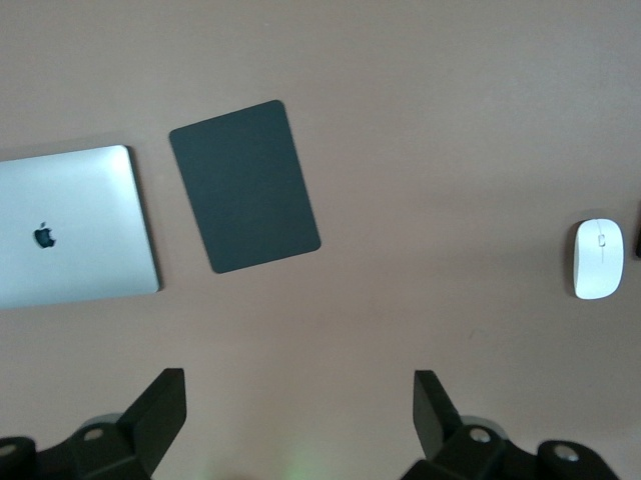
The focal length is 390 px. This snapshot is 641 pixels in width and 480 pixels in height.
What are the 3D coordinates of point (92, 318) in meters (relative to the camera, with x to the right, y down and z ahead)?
(-0.354, 0.114, 0.589)

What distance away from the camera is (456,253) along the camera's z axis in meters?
0.54

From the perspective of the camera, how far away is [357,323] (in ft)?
1.88

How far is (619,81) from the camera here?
486 mm

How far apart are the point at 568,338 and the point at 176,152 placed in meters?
0.62

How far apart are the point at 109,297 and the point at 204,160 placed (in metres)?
0.26

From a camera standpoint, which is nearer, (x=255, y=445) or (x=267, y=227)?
(x=267, y=227)

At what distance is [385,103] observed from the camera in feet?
1.65

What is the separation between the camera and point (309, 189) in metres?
0.53

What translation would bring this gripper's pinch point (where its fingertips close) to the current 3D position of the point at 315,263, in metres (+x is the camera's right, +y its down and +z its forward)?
(-0.001, -0.035, 0.391)

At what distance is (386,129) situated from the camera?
1.676 feet

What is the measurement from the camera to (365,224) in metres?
0.54

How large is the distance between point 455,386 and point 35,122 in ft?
2.34

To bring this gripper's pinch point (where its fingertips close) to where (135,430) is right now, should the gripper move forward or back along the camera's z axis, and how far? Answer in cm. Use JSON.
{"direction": "back", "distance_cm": 5.0}

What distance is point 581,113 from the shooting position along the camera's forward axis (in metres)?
0.50

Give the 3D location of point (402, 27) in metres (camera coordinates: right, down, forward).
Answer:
(0.098, -0.272, 0.483)

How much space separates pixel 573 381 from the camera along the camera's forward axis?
579 millimetres

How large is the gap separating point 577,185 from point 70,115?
0.69 metres

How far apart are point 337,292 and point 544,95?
0.38 meters

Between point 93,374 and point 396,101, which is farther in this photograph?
point 93,374

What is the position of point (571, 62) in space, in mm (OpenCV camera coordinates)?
(311, -229, 483)

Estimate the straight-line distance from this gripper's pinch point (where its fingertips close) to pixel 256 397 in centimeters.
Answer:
48.7

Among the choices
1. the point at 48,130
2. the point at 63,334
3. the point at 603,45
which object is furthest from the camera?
the point at 63,334

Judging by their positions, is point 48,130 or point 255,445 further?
point 255,445

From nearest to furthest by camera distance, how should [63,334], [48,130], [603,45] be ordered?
[603,45], [48,130], [63,334]

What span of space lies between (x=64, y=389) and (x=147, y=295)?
225 millimetres

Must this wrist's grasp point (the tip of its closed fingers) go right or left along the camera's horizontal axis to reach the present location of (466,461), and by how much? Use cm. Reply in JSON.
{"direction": "right", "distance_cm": 4.5}
